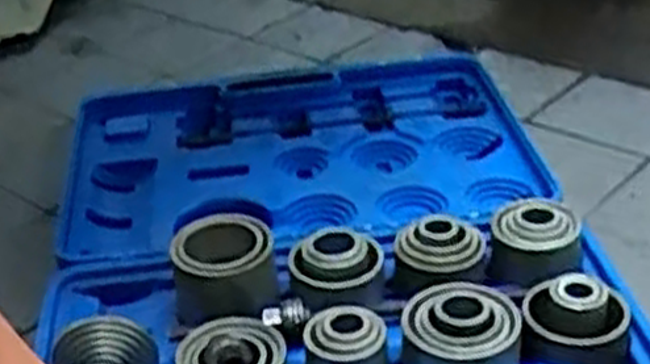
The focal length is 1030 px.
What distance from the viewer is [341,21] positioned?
1.425 metres

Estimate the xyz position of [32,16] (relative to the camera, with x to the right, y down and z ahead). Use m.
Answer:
(-0.427, -0.242, 1.482)

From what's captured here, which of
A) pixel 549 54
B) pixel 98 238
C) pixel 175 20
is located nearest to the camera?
pixel 98 238

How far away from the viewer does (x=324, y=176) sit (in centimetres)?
109.8

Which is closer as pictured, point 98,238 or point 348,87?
point 98,238

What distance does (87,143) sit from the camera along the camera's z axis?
1.153m

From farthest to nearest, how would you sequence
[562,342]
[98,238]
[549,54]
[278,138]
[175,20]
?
[175,20], [549,54], [278,138], [98,238], [562,342]

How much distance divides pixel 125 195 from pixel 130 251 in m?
0.150

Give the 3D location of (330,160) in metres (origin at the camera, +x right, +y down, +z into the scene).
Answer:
(0.006, -0.023, 1.103)

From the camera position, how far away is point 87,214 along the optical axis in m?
1.011

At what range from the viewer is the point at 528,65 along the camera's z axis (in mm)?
1343

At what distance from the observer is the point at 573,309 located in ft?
2.570

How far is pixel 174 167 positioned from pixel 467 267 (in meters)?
0.384

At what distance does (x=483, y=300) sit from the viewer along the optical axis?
0.791m

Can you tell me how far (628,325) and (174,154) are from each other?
54.0cm

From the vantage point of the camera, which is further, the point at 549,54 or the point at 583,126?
the point at 549,54

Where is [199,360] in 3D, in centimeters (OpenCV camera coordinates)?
(-9.5, 13.6, 77.2)

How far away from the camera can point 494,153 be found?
3.461 ft

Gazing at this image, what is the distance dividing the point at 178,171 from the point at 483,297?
1.392ft

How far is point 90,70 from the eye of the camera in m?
1.448

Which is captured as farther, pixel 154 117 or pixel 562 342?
pixel 154 117

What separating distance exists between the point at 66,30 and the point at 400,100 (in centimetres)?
69.5

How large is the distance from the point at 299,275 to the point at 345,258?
0.145ft
